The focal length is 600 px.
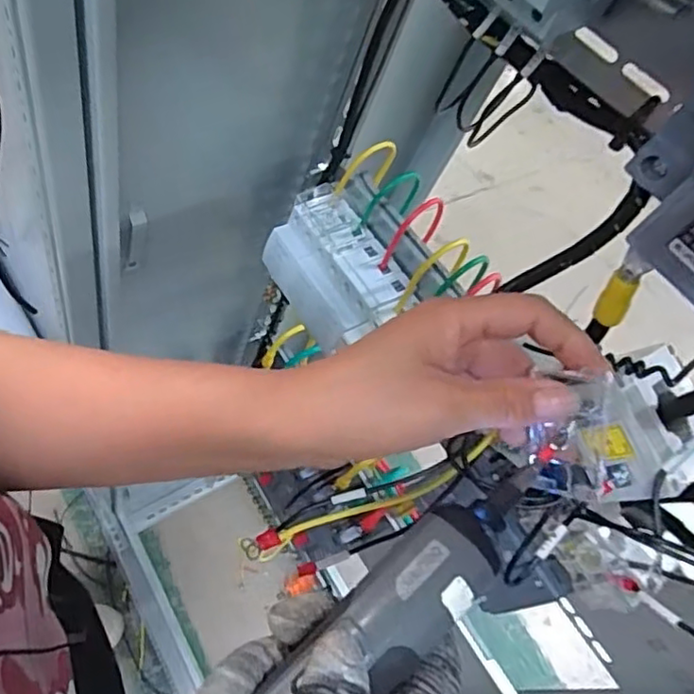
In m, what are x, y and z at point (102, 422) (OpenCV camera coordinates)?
(-0.124, 0.038, 0.290)

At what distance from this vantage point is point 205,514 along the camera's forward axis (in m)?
1.335

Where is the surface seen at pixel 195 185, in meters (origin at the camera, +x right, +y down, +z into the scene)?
(-0.133, -0.141, 0.499)

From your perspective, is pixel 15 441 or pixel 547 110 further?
pixel 547 110

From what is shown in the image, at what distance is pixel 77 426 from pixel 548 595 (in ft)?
1.005

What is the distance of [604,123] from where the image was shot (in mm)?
331

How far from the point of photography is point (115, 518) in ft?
3.542

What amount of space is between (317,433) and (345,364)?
0.034m

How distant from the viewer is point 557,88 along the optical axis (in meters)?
0.336

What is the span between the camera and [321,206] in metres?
0.493

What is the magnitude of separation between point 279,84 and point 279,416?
12.98 inches

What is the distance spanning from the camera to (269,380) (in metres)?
0.289

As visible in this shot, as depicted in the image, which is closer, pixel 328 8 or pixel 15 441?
pixel 15 441

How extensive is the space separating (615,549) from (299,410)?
0.197 m

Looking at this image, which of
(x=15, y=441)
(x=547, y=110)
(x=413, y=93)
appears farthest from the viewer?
(x=547, y=110)

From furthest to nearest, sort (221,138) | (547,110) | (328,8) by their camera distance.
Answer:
(547,110)
(221,138)
(328,8)

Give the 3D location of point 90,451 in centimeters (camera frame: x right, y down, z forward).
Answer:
(-13.1, 5.3, 29.2)

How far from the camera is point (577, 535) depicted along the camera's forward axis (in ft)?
1.218

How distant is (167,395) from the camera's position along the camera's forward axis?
0.288m

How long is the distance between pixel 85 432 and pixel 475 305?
7.86 inches

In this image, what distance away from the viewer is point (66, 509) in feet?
4.007

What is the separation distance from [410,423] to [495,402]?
39mm

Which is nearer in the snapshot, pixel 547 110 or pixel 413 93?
pixel 413 93
